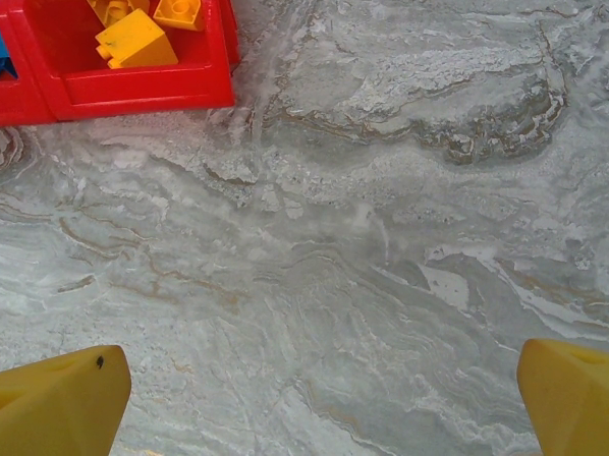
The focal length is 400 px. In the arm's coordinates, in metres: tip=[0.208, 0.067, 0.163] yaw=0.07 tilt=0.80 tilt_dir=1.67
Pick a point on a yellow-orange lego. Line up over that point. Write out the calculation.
Yellow-orange lego: pixel (111, 2)
Spot straight below the gripper: (334, 361)
Error right in the image ≈ -0.157 m
Error up in the image ≈ 0.252 m
Image right, in the arm's axes = (cos(yaw), sin(yaw)) = (cos(0.07), sin(0.07)) = (0.998, 0.070)
Image up, in the arm's axes = (-sin(yaw), cos(yaw)) = (-0.070, 0.998)
Move = error right × image right + error up × image up = -0.157 × (0.998, 0.070) + 0.252 × (-0.070, 0.998) = (-0.174, 0.241) m
Target = tip + move = (0.208, 0.067) + (-0.174, 0.241) = (0.034, 0.308) m
Length of the move = √((-0.174)² + 0.241²) = 0.297 m
Lined up to begin with (within 0.02 m)? 0.297 ≥ 0.02, so no
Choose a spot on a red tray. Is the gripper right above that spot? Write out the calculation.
Red tray: pixel (55, 22)
Spot straight below the gripper: (334, 361)
Error right in the image ≈ -0.173 m
Error up in the image ≈ 0.208 m
Image right, in the arm's axes = (cos(yaw), sin(yaw)) = (cos(0.07), sin(0.07)) = (0.998, 0.070)
Image up, in the arm's axes = (-sin(yaw), cos(yaw)) = (-0.070, 0.998)
Move = error right × image right + error up × image up = -0.173 × (0.998, 0.070) + 0.208 × (-0.070, 0.998) = (-0.187, 0.195) m
Target = tip + move = (0.208, 0.067) + (-0.187, 0.195) = (0.021, 0.262) m
Length of the move = √((-0.187)² + 0.195²) = 0.270 m
Lined up (within 0.02 m)? 0.270 ≥ 0.02, so no
